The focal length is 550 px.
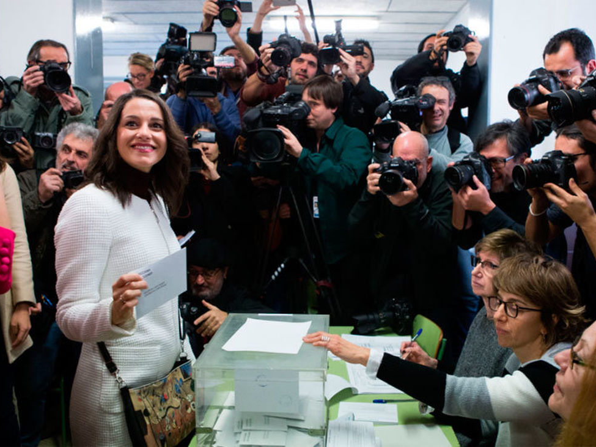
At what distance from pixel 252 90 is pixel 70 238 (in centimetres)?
183

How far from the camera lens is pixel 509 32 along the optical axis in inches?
124

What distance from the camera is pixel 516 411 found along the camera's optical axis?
1.28 m

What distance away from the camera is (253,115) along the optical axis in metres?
2.54

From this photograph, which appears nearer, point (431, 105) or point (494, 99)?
point (431, 105)

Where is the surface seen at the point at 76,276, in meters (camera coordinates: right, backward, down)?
(-0.55, -1.42, 0.13)

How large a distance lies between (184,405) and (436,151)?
1649 millimetres

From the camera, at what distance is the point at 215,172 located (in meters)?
2.54

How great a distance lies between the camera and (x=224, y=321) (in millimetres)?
1493

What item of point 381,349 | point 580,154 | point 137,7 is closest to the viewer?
point 580,154

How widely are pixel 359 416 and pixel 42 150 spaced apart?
1.97 m

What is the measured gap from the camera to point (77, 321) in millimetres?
1396

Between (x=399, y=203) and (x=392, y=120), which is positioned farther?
(x=392, y=120)

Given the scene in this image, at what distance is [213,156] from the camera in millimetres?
2558

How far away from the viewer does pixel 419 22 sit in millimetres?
6710

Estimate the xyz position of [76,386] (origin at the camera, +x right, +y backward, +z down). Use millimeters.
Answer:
(-600, -1538, 441)

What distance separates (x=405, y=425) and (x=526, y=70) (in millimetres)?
2417

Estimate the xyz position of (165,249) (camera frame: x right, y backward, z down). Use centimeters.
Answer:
(-38, -163, 7)

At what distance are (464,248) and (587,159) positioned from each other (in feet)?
2.30

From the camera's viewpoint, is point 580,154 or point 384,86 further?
point 384,86

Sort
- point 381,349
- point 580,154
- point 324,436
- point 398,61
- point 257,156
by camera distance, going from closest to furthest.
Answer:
point 324,436 → point 580,154 → point 381,349 → point 257,156 → point 398,61

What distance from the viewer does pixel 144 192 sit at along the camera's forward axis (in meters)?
1.64

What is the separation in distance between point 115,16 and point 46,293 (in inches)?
215
